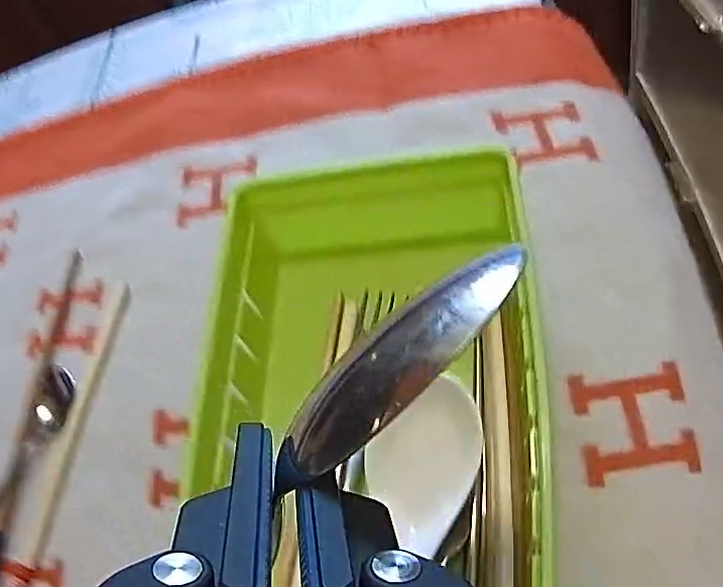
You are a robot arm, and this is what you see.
**Pixel (599, 473) or pixel (363, 558): which one is nearer the camera?**
Pixel (363, 558)

**Need the farther of pixel (256, 54) and pixel (442, 247) from the camera.**
Pixel (256, 54)

**Tell me how far into the scene pixel (329, 321) sits, measured from the camera.**
264 millimetres

